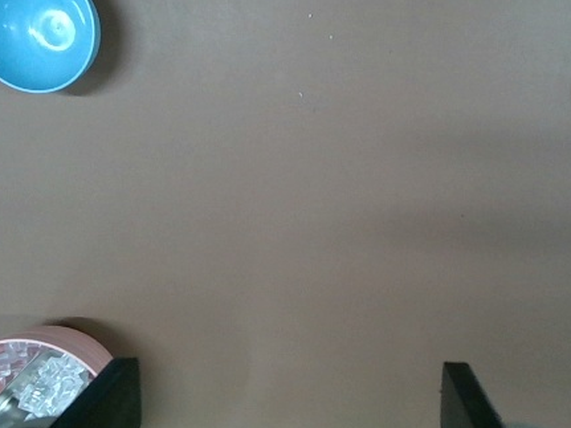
Prompt: Distance of the spot at pixel (368, 51) from camera < 200 millimetres? Reply YES or NO.
Response: NO.

Prompt: Distance of the spot at pixel (514, 51) from camera < 300 millimetres? Reply YES or NO.
Response: NO.

Prompt: Distance of the spot at pixel (387, 361) from camera < 480 millimetres? Reply YES or NO.
Response: NO.

Prompt: Distance of the spot at pixel (168, 198) from camera < 1000 millimetres? Reply YES or NO.
Response: YES.

Prompt: Distance of the spot at pixel (300, 187) from camera < 360 millimetres? Reply YES or NO.
Response: NO.

